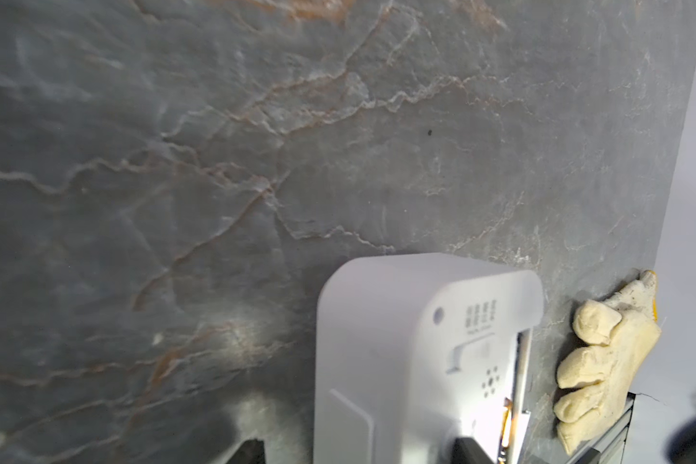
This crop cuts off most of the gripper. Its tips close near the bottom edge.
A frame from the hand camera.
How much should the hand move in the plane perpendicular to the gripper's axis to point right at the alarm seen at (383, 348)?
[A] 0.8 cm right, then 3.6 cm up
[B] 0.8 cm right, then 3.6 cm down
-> [A] 0.8 cm right, then 3.6 cm up
